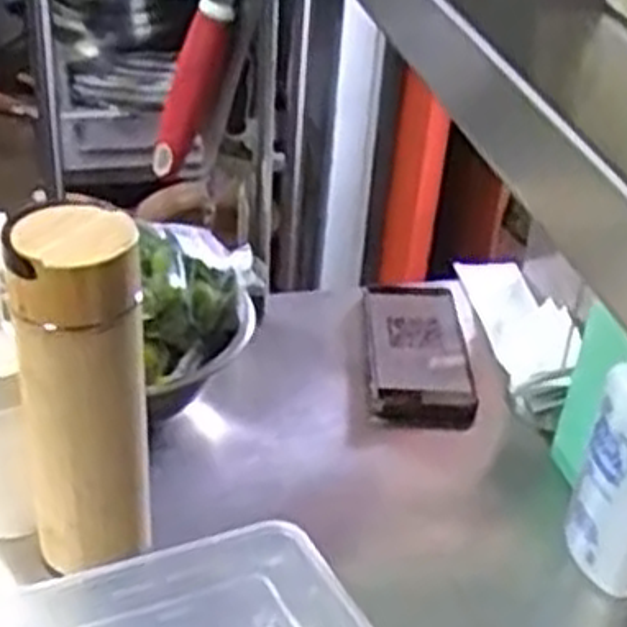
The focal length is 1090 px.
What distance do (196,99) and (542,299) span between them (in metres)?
0.373

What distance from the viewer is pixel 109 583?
573mm

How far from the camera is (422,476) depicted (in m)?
0.834

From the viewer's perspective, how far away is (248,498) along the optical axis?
79.7cm

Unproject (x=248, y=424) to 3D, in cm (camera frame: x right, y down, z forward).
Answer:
(-5.4, 9.3, 91.4)

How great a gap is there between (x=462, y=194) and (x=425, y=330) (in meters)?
1.035

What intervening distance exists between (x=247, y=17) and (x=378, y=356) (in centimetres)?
27.6

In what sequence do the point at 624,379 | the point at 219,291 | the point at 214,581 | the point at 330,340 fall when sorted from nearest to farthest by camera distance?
the point at 214,581
the point at 624,379
the point at 219,291
the point at 330,340

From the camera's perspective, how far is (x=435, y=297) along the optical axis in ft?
3.031

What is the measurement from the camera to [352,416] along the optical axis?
0.823 metres

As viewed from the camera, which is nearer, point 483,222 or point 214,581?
point 214,581

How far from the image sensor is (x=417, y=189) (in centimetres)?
200.6

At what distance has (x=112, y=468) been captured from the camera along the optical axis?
62.2cm

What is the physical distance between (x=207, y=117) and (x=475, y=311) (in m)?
0.301

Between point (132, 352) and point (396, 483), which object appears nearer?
point (132, 352)

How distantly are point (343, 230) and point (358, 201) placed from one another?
0.066 meters

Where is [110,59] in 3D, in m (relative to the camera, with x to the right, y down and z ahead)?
(-0.396, -0.494, 2.156)

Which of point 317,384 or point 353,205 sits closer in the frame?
point 317,384

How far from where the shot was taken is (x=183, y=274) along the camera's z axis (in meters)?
0.713

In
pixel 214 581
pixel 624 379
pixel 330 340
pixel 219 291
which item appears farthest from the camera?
pixel 330 340

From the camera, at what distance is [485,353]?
90.6 centimetres

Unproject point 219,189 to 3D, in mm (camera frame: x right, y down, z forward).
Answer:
(-75, -98, 872)

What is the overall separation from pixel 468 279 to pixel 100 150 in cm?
113.5
